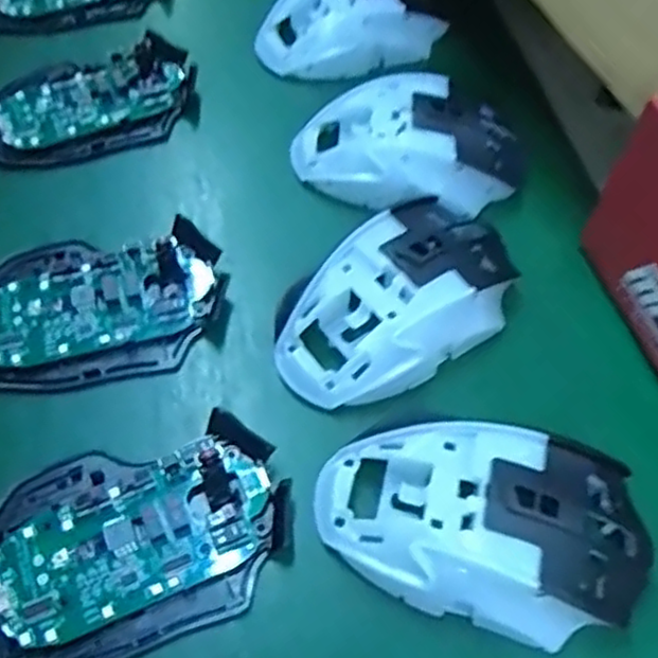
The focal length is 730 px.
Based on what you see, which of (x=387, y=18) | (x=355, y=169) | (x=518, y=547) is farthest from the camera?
(x=387, y=18)

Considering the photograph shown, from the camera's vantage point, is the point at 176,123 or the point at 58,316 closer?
the point at 58,316

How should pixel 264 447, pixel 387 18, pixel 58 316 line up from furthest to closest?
pixel 387 18 → pixel 58 316 → pixel 264 447

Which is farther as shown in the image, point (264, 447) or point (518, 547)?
point (264, 447)

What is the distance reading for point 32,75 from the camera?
389 millimetres

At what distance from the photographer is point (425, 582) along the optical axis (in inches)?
9.71

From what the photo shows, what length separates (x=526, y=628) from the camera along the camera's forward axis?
25.3 cm

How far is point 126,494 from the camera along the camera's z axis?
0.883ft

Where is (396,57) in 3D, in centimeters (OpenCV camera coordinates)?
(3.8, -15.4, 40.7)

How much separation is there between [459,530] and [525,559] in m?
0.023

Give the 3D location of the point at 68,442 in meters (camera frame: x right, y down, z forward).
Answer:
(-0.103, 0.045, 0.290)

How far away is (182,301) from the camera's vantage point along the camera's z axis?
313 millimetres

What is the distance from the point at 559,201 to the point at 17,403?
264mm

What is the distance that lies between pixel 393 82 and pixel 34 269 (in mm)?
192

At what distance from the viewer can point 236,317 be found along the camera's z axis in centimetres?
32.5

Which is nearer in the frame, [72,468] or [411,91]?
[72,468]

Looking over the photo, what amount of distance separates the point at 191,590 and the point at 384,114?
0.744ft

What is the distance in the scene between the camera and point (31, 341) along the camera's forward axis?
0.305 meters

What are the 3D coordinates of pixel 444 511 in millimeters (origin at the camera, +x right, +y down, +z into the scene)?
(39, 62, 252)

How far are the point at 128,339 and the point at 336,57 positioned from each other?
0.200m

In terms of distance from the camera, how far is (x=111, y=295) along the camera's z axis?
315 mm

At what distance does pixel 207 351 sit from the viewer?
1.034 feet

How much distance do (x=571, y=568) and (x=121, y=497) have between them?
159 millimetres
